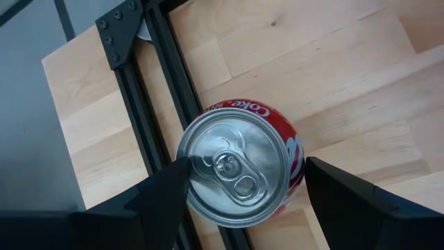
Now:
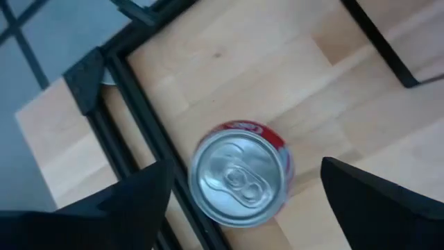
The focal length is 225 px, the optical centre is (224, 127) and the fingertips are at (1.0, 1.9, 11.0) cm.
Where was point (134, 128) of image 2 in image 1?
[165, 93]
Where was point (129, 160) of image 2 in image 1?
[154, 128]
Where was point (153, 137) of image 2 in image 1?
[186, 108]
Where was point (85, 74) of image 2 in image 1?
[120, 24]
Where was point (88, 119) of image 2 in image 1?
[116, 75]
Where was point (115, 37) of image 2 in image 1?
out of view
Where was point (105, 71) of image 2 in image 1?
[142, 23]
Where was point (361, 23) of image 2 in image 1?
out of view
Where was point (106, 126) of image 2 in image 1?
[135, 85]
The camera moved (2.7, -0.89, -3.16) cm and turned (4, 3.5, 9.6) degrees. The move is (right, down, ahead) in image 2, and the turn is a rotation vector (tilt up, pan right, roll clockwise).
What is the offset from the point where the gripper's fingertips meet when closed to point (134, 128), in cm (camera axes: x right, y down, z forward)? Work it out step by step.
Match in image 1: (165, 93)
Lens distortion: small
Corrected for the turn = (165, 93) rotated by (-4, -3.5, -9.6) degrees = (147, 120)
Disparity in x = 147 − 134 = 13 px
Pixels from centre = 147 − 224 = -77 px
Depth = (focal length × move right − pixels from centre × move ahead) ÷ disparity = (225 × 2.7 − (-77) × (-3.16)) ÷ 13 = (607.5 − 243.32) ÷ 13 = 364.18 ÷ 13 = 28.0 cm
Right of the camera = (x − centre x) × depth ÷ focal length = (134 − 224) × 28.0 ÷ 225 = -11.2 cm
Down from the camera = (y − centre y) × depth ÷ focal length = (128 − 127) × 28.0 ÷ 225 = 0.1 cm
Offset = (right, down, depth) − fingertips = (-11.2, 0.1, 28.0) − (1.0, 1.9, 11.0) = (-12.2, -1.8, 17.0) cm
If I closed now, would that point be between the fingertips? no
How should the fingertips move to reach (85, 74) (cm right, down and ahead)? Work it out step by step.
Match in image 1: (120, 24)
Lens distortion: small
Corrected for the turn = (120, 24) rotated by (-4, -3.5, -9.6) degrees = (91, 59)
Disparity in y = 59 − 74 = -15 px
Pixels from centre = 59 − 127 = -68 px
Depth = (focal length × move down − pixels from centre × move ahead) ÷ disparity = (225 × (-0.89) − (-68) × (-3.16)) ÷ (-15) = (-200.25 − 214.88) ÷ (-15) = -415.13 ÷ (-15) = 27.7 cm
Right of the camera = (x − centre x) × depth ÷ focal length = (85 − 224) × 27.7 ÷ 225 = -17.1 cm
Down from the camera = (y − centre y) × depth ÷ focal length = (74 − 127) × 27.7 ÷ 225 = -6.5 cm
Offset = (right, down, depth) − fingertips = (-17.1, -6.5, 27.7) − (1.0, 1.9, 11.0) = (-18.1, -8.4, 16.7) cm
If I closed now, would that point be between the fingertips? no
